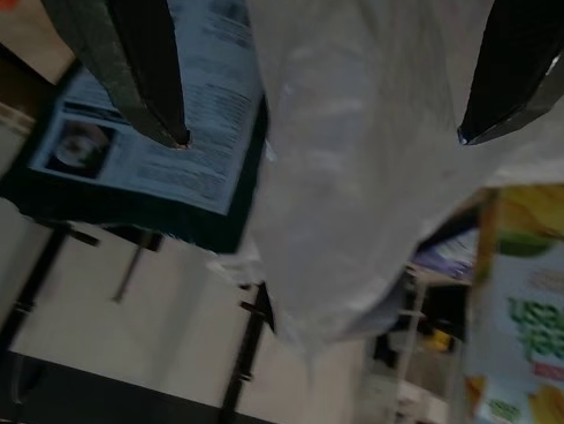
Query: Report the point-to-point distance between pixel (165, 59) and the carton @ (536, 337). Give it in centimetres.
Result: ~28.8 cm
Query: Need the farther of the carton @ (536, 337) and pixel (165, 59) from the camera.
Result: the carton @ (536, 337)
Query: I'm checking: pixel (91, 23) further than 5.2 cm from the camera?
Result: yes
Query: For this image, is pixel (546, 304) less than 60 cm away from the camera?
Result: yes
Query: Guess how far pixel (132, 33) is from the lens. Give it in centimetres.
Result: ~7.2 cm
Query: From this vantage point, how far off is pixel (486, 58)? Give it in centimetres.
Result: ~9.4 cm
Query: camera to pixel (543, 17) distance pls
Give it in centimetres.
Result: ~7.2 cm
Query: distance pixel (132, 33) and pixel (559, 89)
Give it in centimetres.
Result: ~7.2 cm
